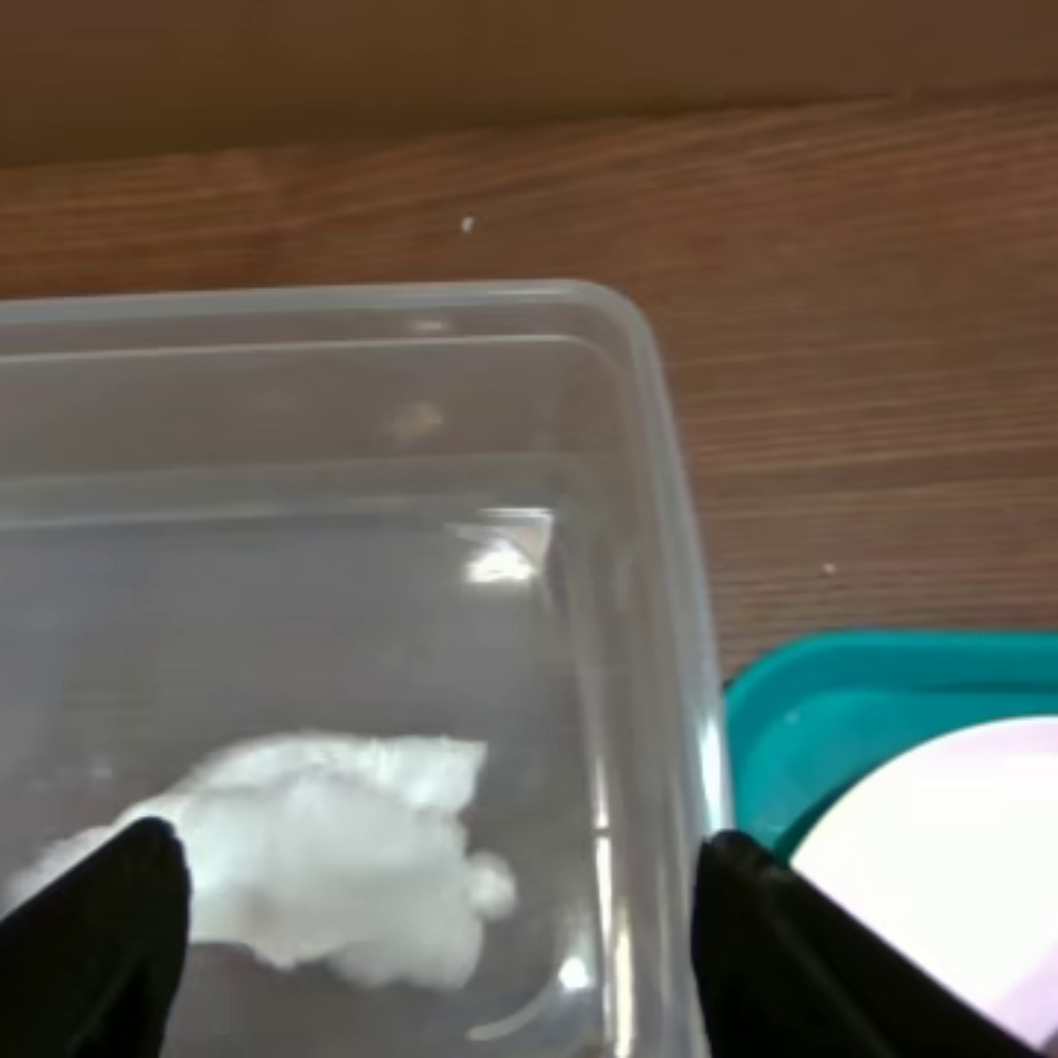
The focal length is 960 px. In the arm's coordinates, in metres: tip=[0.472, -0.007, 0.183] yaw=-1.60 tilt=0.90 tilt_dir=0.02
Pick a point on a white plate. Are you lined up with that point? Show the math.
White plate: pixel (1050, 839)
Where the gripper would land if lowered straight down: (478, 942)
Error right in the image ≈ 0.154 m
Error up in the image ≈ 0.026 m
Image right, in the arm's axes = (cos(yaw), sin(yaw)) = (cos(-1.60), sin(-1.60)) = (-0.029, -1.000)
Image up, in the arm's axes = (-sin(yaw), cos(yaw)) = (1.000, -0.029)
Move = error right · image right + error up · image up = 0.154 · (-0.029, -1.000) + 0.026 · (1.000, -0.029) = (0.022, -0.155) m
Goal = tip + move = (0.472, -0.007) + (0.022, -0.155) = (0.494, -0.162) m
Distance to move = √(0.022² + (-0.155)²) = 0.157 m
Lined up (within 0.02 m)? 0.157 ≥ 0.02, so no
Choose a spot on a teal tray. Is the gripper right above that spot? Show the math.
Teal tray: pixel (847, 695)
Where the gripper would land if lowered straight down: (478, 942)
Error right in the image ≈ 0.108 m
Error up in the image ≈ 0.067 m
Image right, in the arm's axes = (cos(yaw), sin(yaw)) = (cos(-1.60), sin(-1.60)) = (-0.029, -1.000)
Image up, in the arm's axes = (-sin(yaw), cos(yaw)) = (1.000, -0.029)
Move = error right · image right + error up · image up = 0.108 · (-0.029, -1.000) + 0.067 · (1.000, -0.029) = (0.064, -0.110) m
Goal = tip + move = (0.472, -0.007) + (0.064, -0.110) = (0.536, -0.117) m
Distance to move = √(0.064² + (-0.110)²) = 0.127 m
Lined up (within 0.02 m)? 0.127 ≥ 0.02, so no
